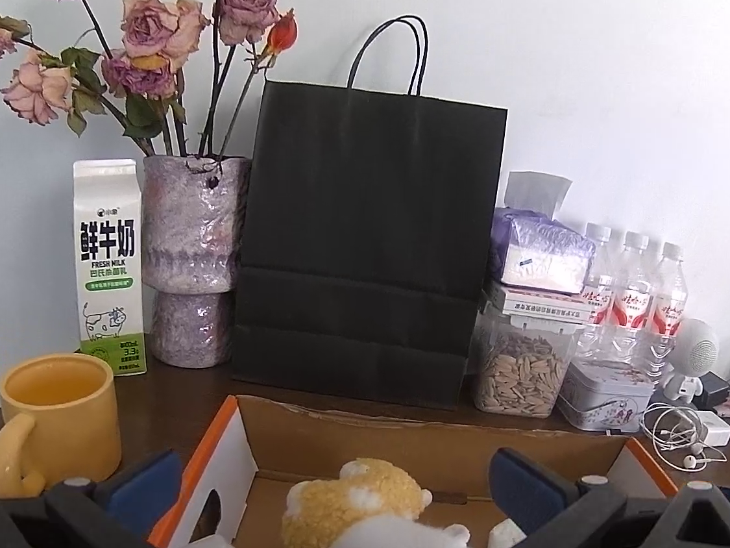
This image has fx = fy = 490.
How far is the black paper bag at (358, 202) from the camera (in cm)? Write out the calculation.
True span ≈ 24.6 cm
Edge pixels: (249, 188), (490, 221)
Span in pixels = √((490 − 249)² + (221 − 188)²) = 243 px
Depth = focal length × true span / span in pixels = 490 × 24.6 / 243 = 49.6 cm
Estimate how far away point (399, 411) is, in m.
0.513
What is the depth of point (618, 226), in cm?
55.2
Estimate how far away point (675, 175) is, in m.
0.519
